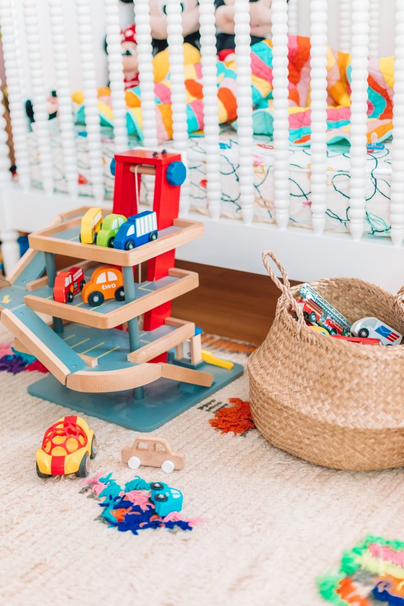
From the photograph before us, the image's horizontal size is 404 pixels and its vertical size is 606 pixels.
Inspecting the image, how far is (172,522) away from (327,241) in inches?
25.7

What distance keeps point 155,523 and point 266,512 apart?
170mm

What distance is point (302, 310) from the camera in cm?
117

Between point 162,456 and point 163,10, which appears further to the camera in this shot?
point 163,10

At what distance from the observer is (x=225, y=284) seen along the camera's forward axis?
5.82 feet

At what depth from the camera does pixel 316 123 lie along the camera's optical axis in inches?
50.4

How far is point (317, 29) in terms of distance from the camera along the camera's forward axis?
122 centimetres

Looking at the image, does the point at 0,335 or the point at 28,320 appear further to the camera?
the point at 0,335

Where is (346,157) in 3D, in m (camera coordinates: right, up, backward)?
(0.30, 0.30, -1.42)

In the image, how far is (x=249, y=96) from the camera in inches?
53.7

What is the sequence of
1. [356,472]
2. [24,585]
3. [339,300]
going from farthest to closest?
[339,300]
[356,472]
[24,585]

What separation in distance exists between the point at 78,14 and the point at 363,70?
2.18 ft

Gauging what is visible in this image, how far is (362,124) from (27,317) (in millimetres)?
741

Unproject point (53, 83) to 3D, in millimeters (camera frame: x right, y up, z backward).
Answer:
(-422, 625, -1945)

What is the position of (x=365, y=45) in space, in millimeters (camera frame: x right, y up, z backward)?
(286, 452, -1197)

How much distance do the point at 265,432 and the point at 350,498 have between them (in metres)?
0.19

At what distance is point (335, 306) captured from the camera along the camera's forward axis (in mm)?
1340

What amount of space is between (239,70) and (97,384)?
0.67 metres

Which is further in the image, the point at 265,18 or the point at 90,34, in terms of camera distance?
the point at 265,18

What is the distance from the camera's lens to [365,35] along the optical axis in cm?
119

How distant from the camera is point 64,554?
960mm

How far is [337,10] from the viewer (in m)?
2.12

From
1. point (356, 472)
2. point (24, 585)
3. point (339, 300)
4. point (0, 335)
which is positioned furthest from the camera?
point (0, 335)
